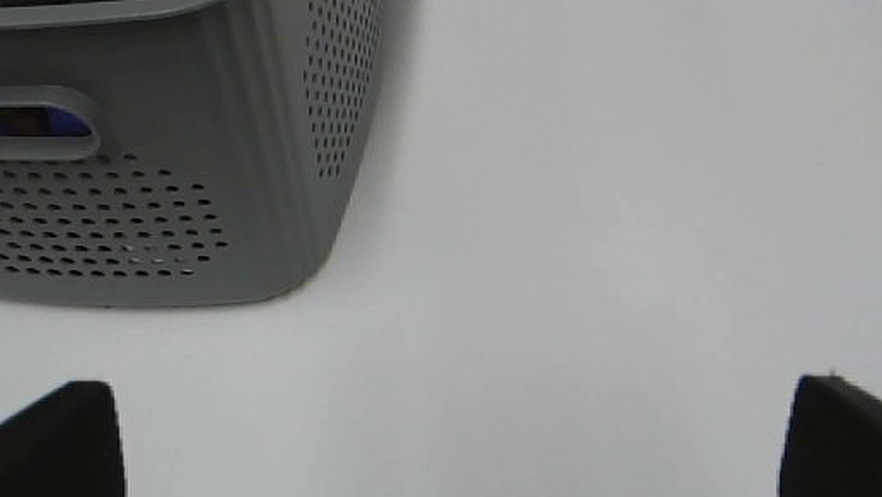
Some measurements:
### If the robot turns its camera a little to the left, does the grey perforated basket at 202,171 move toward the middle of the view?
yes

### When the grey perforated basket at 202,171 is dragged toward the photo's centre, which side of it trails, right or left?
left

